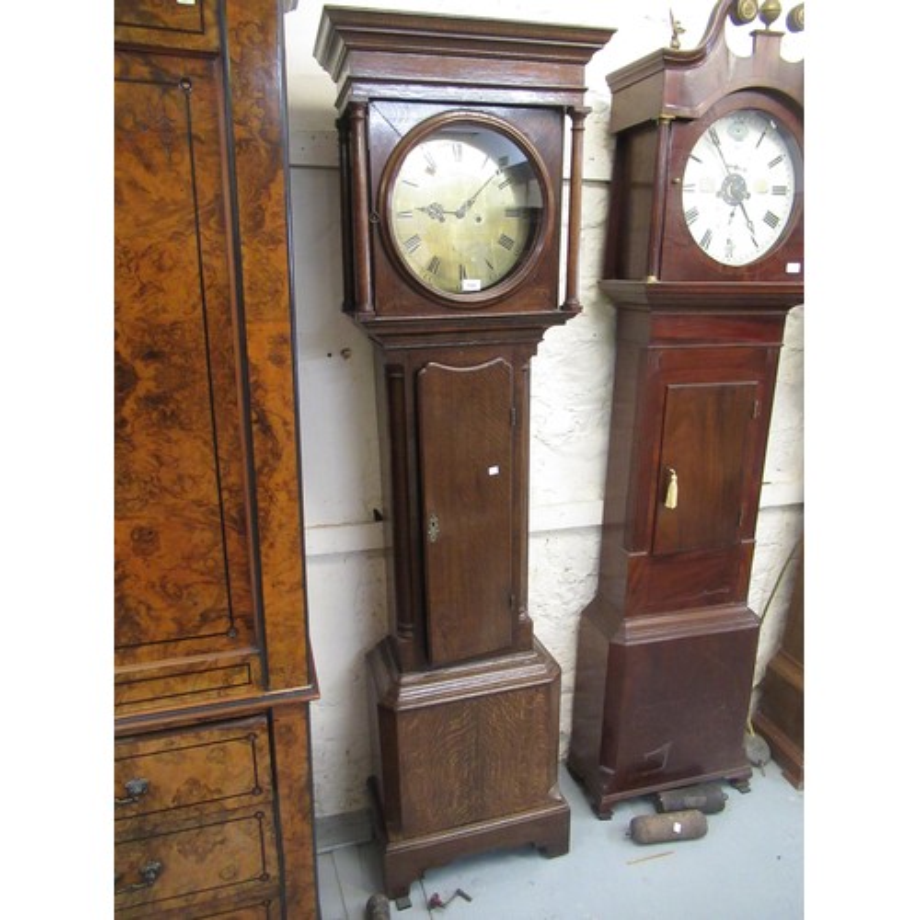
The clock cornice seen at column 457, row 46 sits 1.79m from the camera.
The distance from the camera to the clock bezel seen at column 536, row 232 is 1.95m.
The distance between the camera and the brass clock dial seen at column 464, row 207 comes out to 1.90m.
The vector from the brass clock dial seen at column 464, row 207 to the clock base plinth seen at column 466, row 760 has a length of 1.15m.
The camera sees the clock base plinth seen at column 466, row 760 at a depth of 2.21m.
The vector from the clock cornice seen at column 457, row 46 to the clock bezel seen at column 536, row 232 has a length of 0.36m.
